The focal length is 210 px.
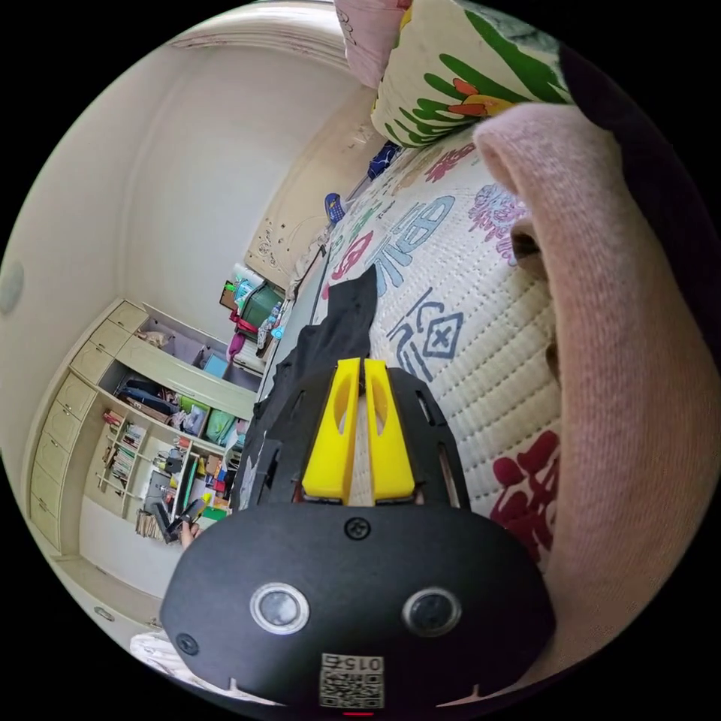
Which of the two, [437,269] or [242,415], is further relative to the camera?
[242,415]

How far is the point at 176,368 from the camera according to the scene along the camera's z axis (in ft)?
9.152

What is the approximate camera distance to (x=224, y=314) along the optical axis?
3051 mm

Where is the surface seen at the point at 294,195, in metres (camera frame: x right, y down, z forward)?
(-0.744, -2.002, 1.955)

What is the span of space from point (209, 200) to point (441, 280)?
10.814 ft

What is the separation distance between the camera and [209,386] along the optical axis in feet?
9.967

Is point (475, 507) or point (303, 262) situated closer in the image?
point (475, 507)

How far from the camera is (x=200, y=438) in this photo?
104.20 inches

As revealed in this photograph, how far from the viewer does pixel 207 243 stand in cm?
224.7

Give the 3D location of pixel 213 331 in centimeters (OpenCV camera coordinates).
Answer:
(-258.3, -61.6, 327.7)

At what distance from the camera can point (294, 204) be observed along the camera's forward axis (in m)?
2.030

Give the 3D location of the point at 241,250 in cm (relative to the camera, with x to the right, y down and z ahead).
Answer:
(-157.6, -156.9, 238.4)

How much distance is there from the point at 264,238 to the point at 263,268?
41.7 cm

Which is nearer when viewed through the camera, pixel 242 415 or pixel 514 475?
pixel 514 475

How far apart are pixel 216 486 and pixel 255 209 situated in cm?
397.0

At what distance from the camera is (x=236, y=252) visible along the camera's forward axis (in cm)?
239.7

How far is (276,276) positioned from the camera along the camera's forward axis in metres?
2.627

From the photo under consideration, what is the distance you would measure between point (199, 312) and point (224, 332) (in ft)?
1.929

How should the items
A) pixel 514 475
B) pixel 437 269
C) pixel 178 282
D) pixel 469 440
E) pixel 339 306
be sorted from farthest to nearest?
pixel 178 282
pixel 339 306
pixel 437 269
pixel 469 440
pixel 514 475

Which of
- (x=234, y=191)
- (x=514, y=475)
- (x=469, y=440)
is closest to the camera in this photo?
(x=514, y=475)

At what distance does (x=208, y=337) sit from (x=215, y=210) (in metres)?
2.208

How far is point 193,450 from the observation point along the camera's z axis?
2535mm

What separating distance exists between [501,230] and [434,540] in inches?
10.68
